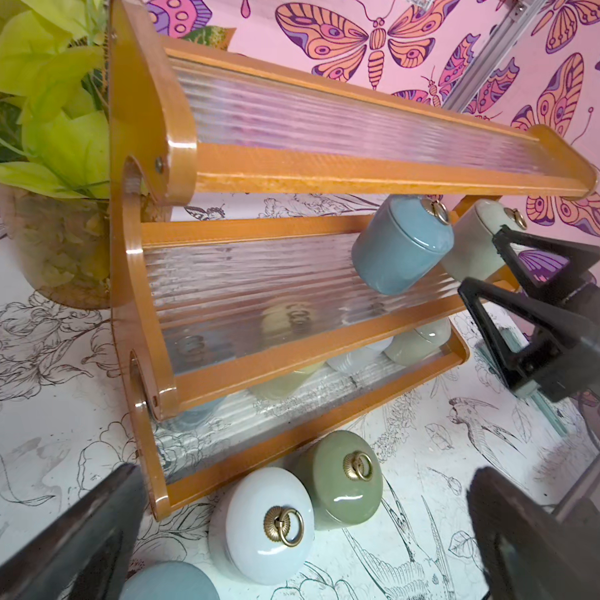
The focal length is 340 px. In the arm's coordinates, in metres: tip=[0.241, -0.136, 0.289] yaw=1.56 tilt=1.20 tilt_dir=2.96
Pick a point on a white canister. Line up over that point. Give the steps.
White canister: at (473, 259)
Where the gripper would land: (178, 559)
Error right in the image ≈ 0.249 m
Error up in the image ≈ 0.265 m
Image right, in the arm's axes = (cos(yaw), sin(yaw)) = (cos(1.56), sin(1.56)) = (0.011, 1.000)
Image up, in the arm's axes = (-sin(yaw), cos(yaw)) = (-1.000, 0.011)
Move = error right * image right + error up * image up = 0.249 * (0.011, 1.000) + 0.265 * (-1.000, 0.011) = (-0.262, 0.252) m
Goal = tip + move = (0.241, -0.136) + (-0.262, 0.252) = (-0.021, 0.116) m
Length of the move = sqrt((-0.262)^2 + 0.252^2) = 0.364 m
Lined up before moving (within 0.02 m)? 0.364 >= 0.02, so no
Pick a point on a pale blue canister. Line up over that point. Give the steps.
Pale blue canister: at (406, 238)
Where the gripper would land: (178, 559)
Error right in the image ≈ 0.115 m
Error up in the image ≈ 0.202 m
Image right, in the arm's axes = (cos(yaw), sin(yaw)) = (cos(1.56), sin(1.56)) = (0.011, 1.000)
Image up, in the arm's axes = (-sin(yaw), cos(yaw)) = (-1.000, 0.011)
Move = error right * image right + error up * image up = 0.115 * (0.011, 1.000) + 0.202 * (-1.000, 0.011) = (-0.201, 0.117) m
Goal = tip + move = (0.241, -0.136) + (-0.201, 0.117) = (0.040, -0.019) m
Length of the move = sqrt((-0.201)^2 + 0.117^2) = 0.233 m
Lined up before moving (within 0.02 m)? 0.233 >= 0.02, so no
